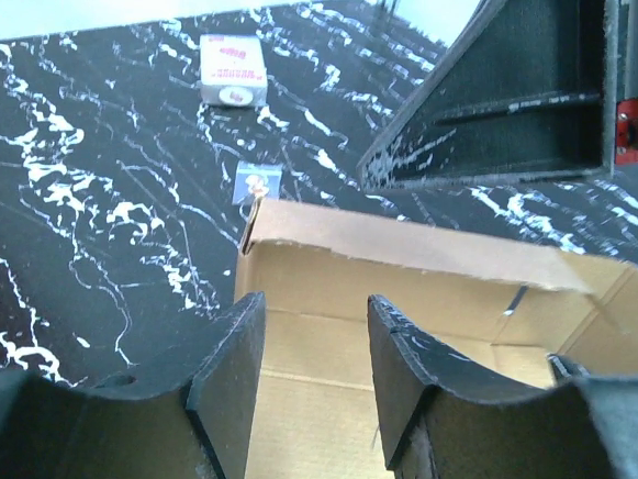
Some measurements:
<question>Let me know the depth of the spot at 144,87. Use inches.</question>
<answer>18.2in</answer>
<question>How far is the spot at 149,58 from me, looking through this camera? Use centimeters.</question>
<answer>50.5cm</answer>
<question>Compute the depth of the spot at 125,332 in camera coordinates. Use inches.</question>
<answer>10.6in</answer>
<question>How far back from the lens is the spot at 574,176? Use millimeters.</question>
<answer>134mm</answer>
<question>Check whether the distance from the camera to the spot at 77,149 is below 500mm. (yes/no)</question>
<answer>yes</answer>
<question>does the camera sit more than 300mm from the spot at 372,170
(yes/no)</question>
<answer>no</answer>
